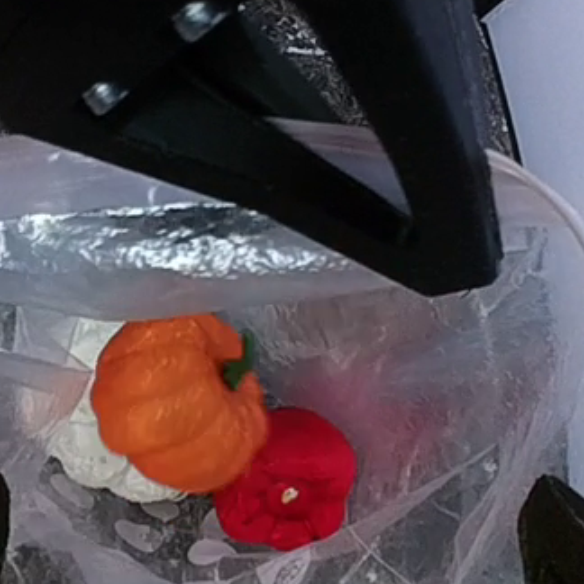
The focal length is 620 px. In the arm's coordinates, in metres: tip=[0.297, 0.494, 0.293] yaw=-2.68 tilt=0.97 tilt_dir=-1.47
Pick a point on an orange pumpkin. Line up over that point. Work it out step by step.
Orange pumpkin: at (155, 410)
Spot straight below the gripper: (47, 475)
Error right in the picture ≈ 0.025 m
Error up in the picture ≈ 0.032 m
Picture right, in the arm's axes = (cos(yaw), sin(yaw)) = (cos(-2.68), sin(-2.68)) = (-0.895, -0.445)
Picture up, in the arm's axes = (-sin(yaw), cos(yaw)) = (0.445, -0.895)
Move = error right * picture right + error up * picture up = 0.025 * (-0.895, -0.445) + 0.032 * (0.445, -0.895) = (-0.008, -0.040) m
Target = tip + move = (0.297, 0.494) + (-0.008, -0.040) = (0.289, 0.454) m
Length of the move = sqrt((-0.008)^2 + (-0.040)^2) = 0.041 m
Lined up to begin with (within 0.02 m)? 0.041 >= 0.02, so no
